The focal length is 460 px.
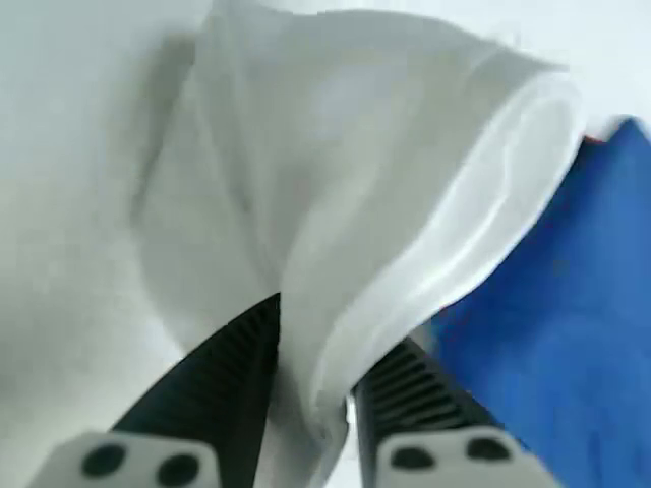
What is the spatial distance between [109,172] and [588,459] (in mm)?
250

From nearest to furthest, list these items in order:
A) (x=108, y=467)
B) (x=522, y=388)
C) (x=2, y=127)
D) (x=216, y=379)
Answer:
(x=108, y=467) < (x=216, y=379) < (x=522, y=388) < (x=2, y=127)

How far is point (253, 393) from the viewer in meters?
0.096

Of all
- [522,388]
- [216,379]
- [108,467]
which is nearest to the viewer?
[108,467]

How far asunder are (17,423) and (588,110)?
13.38 inches

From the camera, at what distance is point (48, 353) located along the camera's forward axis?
0.226 meters

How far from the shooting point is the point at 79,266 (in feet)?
0.736

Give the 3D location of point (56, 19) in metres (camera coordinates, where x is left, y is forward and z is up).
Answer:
(0.130, 0.213, 0.105)

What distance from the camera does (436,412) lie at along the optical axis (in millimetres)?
89

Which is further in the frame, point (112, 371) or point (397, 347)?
point (112, 371)

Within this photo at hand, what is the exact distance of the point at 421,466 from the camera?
0.240 feet

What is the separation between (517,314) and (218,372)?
12.5cm

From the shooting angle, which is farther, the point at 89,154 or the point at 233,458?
the point at 89,154

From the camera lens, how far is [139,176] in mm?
224

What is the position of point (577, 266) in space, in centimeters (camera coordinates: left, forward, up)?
(-9.5, 18.2, -0.9)

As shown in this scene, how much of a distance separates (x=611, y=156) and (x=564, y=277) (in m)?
0.058

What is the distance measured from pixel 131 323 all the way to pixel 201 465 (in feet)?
0.584

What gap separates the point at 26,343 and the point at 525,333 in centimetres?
22.9

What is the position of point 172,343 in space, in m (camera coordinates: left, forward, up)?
(0.082, 0.231, -0.050)

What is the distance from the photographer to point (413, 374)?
0.100 m

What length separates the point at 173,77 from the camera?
223 millimetres

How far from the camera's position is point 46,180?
0.219m

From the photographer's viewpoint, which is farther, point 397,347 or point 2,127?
point 2,127
